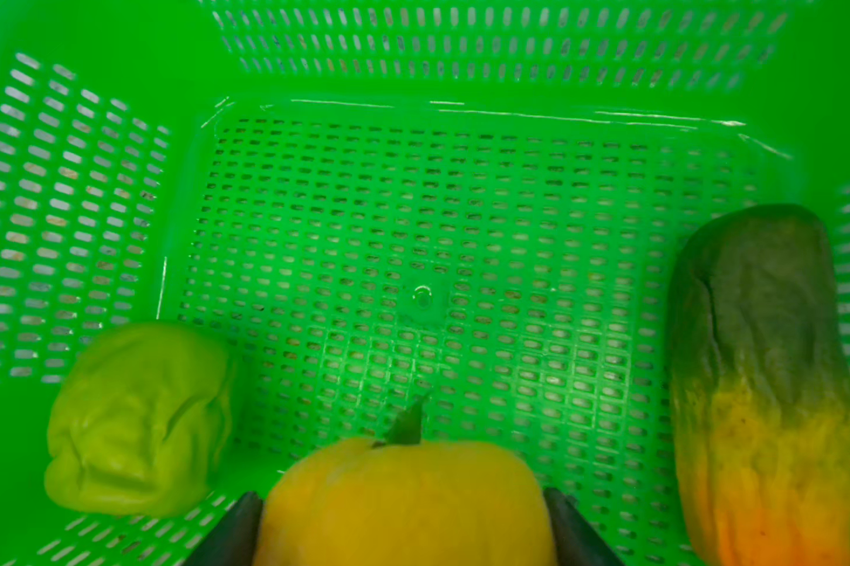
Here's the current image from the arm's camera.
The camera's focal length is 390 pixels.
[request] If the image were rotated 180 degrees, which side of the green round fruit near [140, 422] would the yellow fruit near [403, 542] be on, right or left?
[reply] Left.
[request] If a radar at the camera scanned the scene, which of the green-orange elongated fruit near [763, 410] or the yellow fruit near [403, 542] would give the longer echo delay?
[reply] The green-orange elongated fruit.
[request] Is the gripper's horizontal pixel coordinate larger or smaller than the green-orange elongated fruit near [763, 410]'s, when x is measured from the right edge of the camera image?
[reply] Larger.
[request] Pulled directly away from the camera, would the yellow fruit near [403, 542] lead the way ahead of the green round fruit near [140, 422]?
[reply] No.
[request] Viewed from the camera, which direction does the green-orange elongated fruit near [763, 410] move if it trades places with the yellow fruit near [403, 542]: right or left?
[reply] Left.
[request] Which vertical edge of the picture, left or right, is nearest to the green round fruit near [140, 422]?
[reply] Left.
